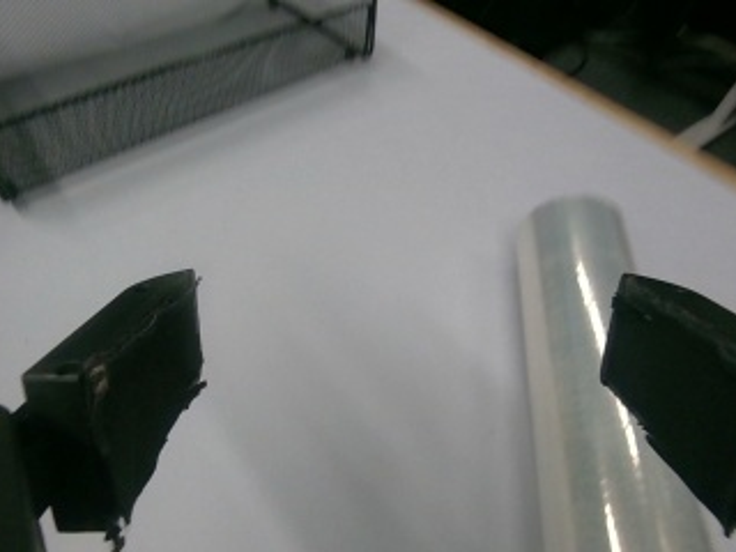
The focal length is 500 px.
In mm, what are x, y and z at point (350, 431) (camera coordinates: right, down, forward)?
(-9, 76, 245)

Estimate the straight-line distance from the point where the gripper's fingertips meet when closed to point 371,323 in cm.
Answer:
17.2

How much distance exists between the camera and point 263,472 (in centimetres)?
22.9

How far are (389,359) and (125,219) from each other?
0.190 meters

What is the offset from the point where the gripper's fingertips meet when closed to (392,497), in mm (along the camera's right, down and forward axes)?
(6, 95, 115)

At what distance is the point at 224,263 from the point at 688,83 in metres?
2.032

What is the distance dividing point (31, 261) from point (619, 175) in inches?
16.07

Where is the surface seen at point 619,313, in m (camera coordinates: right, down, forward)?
(0.043, 0.007, 0.087)

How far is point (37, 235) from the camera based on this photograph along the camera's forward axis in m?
0.299

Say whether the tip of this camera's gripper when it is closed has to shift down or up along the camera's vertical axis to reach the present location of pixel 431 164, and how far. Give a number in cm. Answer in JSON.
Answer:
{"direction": "up", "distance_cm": 8.9}

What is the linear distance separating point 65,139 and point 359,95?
224mm

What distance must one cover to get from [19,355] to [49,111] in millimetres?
141

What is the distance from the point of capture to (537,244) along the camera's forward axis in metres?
0.277

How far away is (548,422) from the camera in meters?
0.224

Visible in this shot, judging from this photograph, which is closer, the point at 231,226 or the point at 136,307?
the point at 136,307

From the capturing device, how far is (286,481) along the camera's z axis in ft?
0.746

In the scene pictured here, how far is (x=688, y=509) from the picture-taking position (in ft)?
0.611

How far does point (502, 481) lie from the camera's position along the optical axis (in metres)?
0.237

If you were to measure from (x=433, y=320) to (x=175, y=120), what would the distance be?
23.3cm

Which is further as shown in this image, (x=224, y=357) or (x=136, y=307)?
(x=224, y=357)

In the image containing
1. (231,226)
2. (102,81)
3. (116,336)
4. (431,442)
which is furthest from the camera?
(102,81)

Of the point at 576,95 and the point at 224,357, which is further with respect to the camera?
the point at 576,95

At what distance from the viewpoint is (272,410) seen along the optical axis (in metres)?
0.247

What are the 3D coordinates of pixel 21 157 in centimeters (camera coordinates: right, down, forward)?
(-21.0, -7.2, 29.4)

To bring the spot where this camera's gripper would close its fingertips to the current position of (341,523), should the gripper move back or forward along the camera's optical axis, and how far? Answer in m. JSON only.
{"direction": "forward", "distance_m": 0.106}

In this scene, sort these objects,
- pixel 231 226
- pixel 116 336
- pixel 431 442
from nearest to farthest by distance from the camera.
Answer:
pixel 116 336
pixel 431 442
pixel 231 226

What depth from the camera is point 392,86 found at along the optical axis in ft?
1.412
